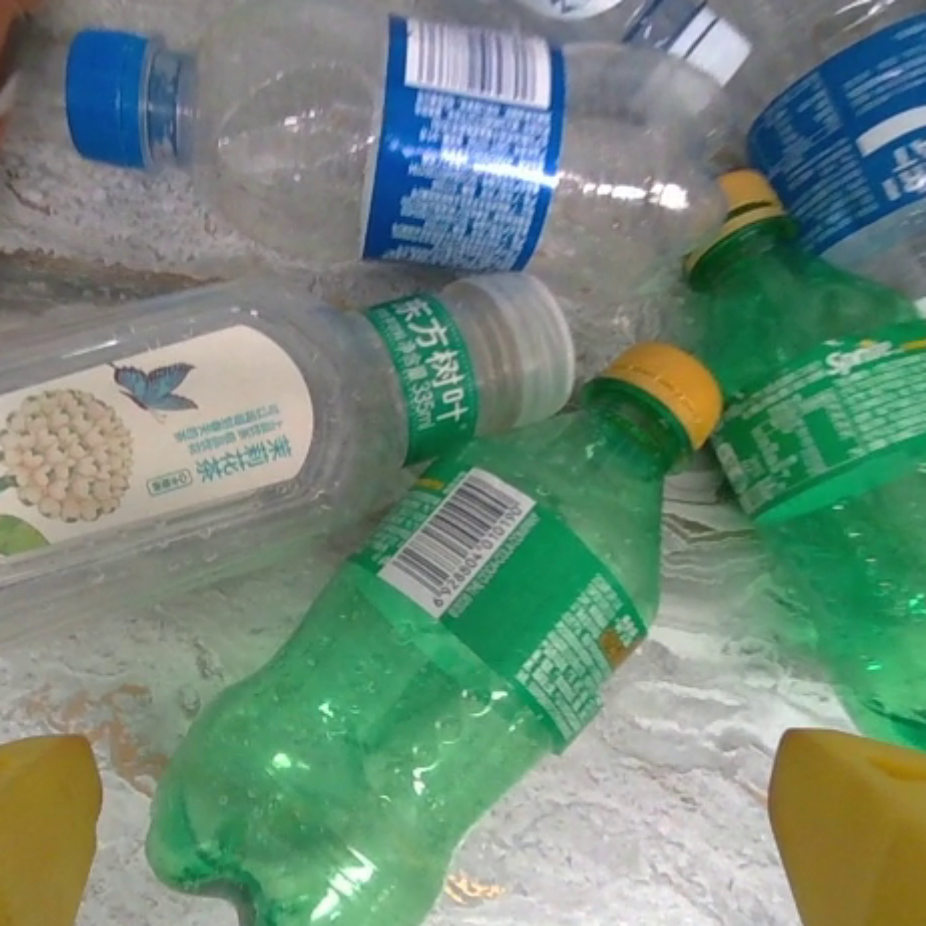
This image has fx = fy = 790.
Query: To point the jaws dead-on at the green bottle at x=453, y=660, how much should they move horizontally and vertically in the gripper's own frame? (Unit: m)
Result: Right by 0.004 meters, down by 0.023 meters.
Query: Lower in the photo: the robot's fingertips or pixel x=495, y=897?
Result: Pixel x=495, y=897.
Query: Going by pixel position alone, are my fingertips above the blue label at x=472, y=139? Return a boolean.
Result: False.
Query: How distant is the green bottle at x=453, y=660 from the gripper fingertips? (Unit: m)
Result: Approximately 0.056 meters.
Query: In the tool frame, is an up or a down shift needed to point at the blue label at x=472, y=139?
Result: Up.
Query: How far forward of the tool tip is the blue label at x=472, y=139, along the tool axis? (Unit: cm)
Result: 12.2 centimeters.
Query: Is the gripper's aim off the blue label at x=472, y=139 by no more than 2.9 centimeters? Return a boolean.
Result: False
